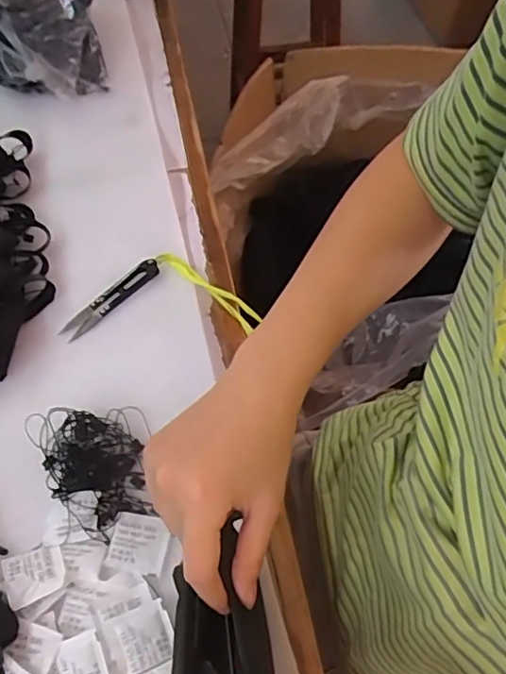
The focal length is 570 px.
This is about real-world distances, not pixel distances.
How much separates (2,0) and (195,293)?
13.60 inches

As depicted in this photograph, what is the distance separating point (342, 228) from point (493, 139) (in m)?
0.109

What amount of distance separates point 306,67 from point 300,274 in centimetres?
76.1

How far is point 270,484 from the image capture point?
0.977 ft

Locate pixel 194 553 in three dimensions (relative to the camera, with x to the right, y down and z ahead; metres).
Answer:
(-0.029, 0.112, 0.271)

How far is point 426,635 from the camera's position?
301 mm

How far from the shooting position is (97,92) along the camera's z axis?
2.167 feet

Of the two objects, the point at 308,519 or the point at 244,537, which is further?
the point at 308,519

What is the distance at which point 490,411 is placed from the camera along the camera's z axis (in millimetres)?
281

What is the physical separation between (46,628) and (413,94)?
3.463 feet

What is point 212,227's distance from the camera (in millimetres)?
564

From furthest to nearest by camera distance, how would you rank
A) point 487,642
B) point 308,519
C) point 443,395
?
point 308,519 > point 443,395 > point 487,642

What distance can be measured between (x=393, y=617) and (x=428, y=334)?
1.039ft

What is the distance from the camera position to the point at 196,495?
275mm

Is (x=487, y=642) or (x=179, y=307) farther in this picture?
(x=179, y=307)

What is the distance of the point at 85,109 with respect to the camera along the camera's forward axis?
0.652 m

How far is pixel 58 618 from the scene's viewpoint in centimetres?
35.3

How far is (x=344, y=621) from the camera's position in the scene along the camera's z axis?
15.19 inches

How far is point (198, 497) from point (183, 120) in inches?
18.79

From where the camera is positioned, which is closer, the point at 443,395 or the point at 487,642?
the point at 487,642

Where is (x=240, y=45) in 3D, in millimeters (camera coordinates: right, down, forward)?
(-35, -773, 1730)

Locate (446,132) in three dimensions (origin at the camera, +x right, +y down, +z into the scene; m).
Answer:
(0.109, -0.109, 0.344)

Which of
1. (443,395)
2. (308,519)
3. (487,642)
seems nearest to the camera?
(487,642)
